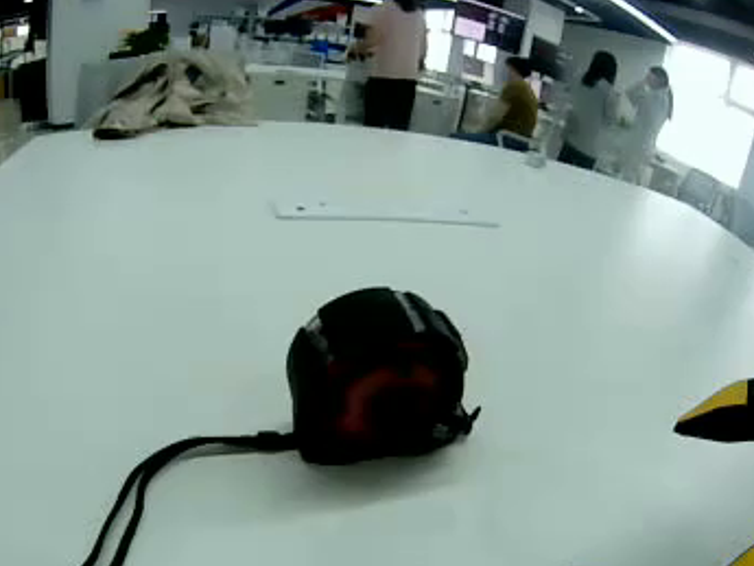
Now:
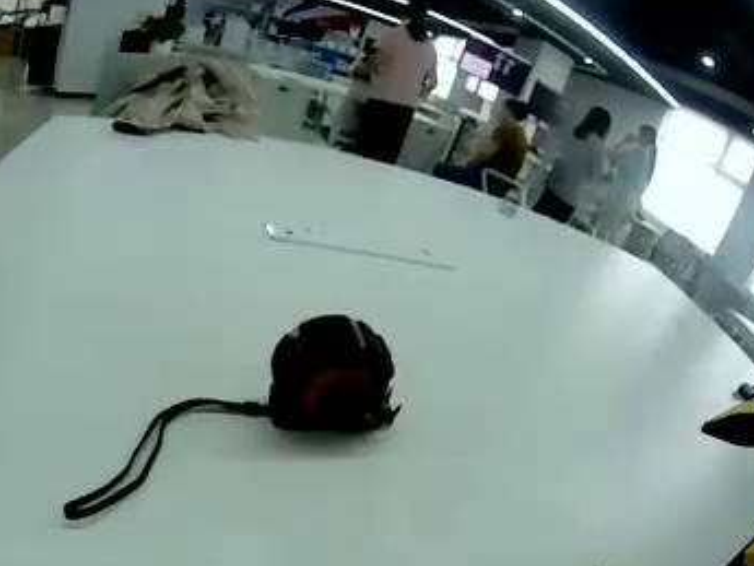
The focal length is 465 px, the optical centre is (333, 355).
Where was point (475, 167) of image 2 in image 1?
[488, 131]
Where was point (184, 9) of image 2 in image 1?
[168, 24]
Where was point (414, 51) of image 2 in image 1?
[405, 23]
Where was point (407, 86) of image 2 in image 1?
[405, 59]
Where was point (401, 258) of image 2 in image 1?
[437, 221]
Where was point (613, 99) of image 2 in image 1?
[611, 43]
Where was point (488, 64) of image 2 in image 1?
[482, 25]
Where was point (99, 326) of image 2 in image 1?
[63, 355]
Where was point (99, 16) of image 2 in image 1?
[81, 43]
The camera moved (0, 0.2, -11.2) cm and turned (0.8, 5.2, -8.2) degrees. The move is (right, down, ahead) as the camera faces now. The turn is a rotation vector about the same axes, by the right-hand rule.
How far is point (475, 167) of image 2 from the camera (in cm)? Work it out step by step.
In image 1: (488, 131)
Lens distortion: too large to triangulate
Estimated depth ~ 295.7 cm
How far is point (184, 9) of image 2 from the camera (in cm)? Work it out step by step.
In image 1: (168, 24)
Lens distortion: too large to triangulate
Estimated depth ~ 460.1 cm
